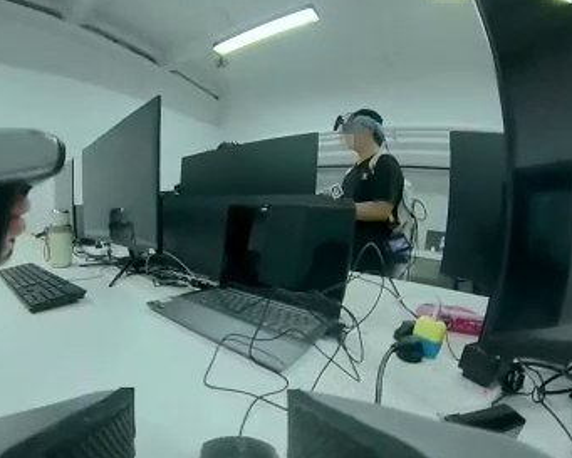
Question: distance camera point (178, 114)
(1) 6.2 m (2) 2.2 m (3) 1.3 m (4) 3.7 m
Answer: 4

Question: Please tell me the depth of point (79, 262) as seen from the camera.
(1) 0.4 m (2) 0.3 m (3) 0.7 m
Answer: 3

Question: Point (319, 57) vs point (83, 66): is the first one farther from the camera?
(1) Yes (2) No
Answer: 1

